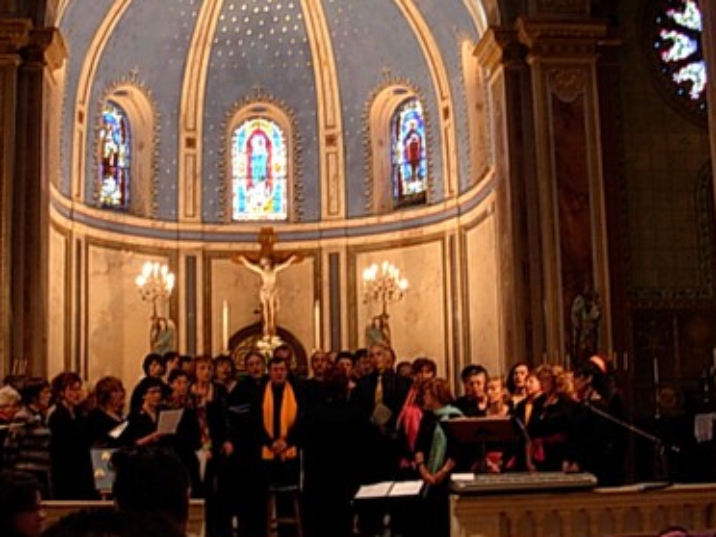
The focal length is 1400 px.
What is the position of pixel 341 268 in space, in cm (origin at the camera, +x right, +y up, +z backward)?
(-30, 0, -2597)

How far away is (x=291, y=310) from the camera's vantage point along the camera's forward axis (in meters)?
26.1

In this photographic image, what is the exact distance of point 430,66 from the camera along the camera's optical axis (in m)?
24.9

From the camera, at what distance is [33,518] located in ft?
15.5

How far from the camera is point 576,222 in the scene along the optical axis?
17636 mm

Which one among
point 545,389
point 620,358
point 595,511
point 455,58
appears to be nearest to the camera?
point 595,511

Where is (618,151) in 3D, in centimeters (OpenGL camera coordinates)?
(338, 153, -1826)

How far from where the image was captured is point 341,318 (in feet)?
84.6

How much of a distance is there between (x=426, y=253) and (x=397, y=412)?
11989 millimetres

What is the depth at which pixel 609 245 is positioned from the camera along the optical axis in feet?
57.8

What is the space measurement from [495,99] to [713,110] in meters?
8.34

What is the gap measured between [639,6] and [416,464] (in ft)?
31.1

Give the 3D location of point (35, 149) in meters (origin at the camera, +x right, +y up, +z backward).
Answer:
(-4.12, 1.52, -17.68)

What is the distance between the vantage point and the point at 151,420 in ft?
36.8

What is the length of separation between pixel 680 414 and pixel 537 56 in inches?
191

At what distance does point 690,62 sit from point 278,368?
31.1 ft

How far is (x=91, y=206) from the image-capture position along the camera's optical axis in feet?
80.2

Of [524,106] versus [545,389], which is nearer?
[545,389]

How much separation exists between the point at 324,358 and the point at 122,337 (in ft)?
44.2

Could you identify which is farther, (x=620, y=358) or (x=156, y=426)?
(x=620, y=358)

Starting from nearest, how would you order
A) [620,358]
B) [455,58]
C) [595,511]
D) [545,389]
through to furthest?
[595,511], [545,389], [620,358], [455,58]

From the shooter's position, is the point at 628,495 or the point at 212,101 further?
the point at 212,101

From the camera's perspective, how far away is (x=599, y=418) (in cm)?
1147
